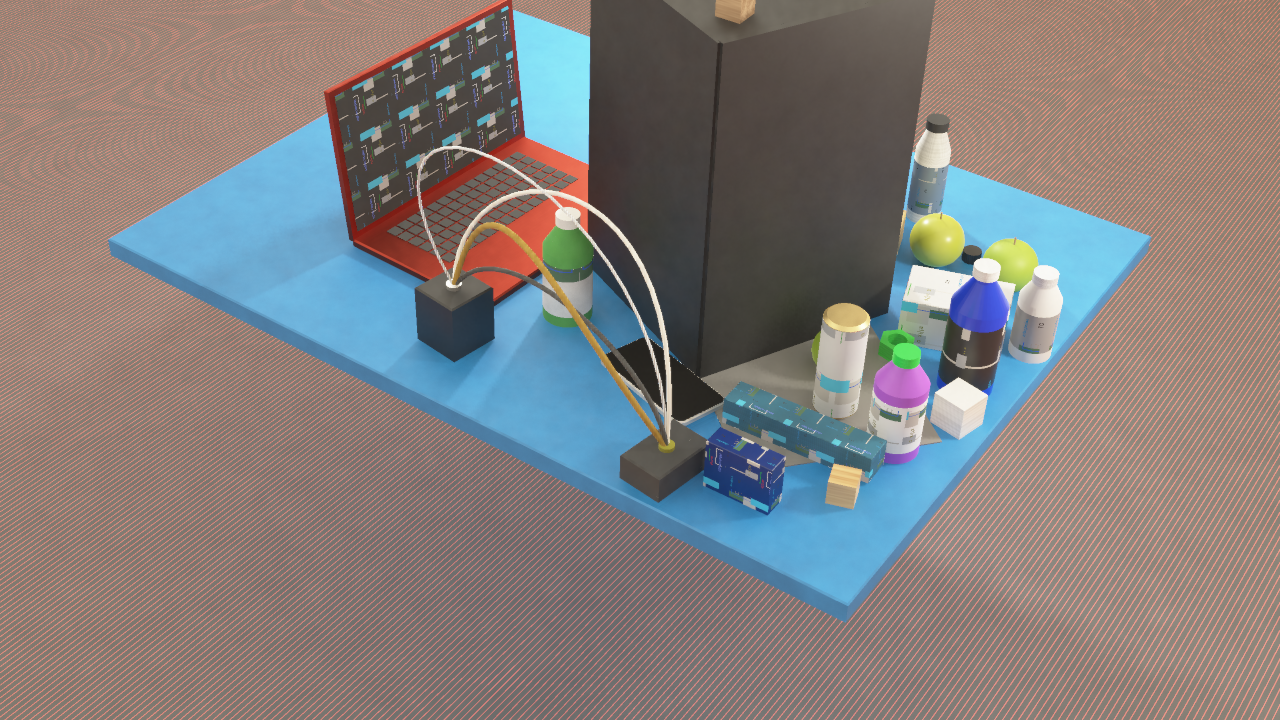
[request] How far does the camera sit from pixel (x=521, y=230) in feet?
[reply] 7.3
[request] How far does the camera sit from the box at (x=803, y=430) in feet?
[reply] 6.1
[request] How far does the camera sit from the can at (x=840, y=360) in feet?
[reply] 6.2
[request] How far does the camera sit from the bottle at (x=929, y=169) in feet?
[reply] 7.3
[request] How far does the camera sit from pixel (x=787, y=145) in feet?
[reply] 6.1
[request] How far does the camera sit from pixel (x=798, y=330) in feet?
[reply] 6.7
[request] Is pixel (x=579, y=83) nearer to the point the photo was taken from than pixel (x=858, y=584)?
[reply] no
